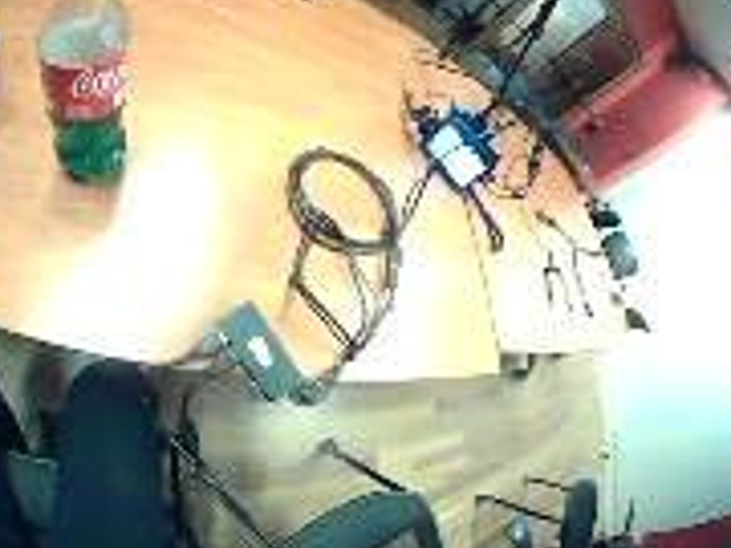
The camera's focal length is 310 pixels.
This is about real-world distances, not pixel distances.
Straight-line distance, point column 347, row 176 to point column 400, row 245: 5 inches.
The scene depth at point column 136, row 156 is 10 inches.
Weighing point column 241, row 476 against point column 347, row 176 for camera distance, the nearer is point column 347, row 176.
